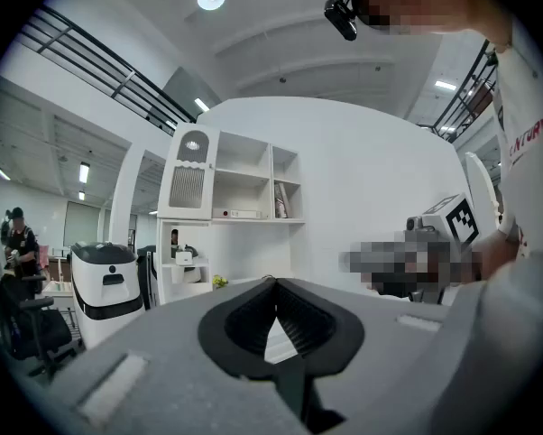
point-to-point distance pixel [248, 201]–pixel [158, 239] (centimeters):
71.3
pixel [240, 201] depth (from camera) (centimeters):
109.5
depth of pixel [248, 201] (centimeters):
112.8
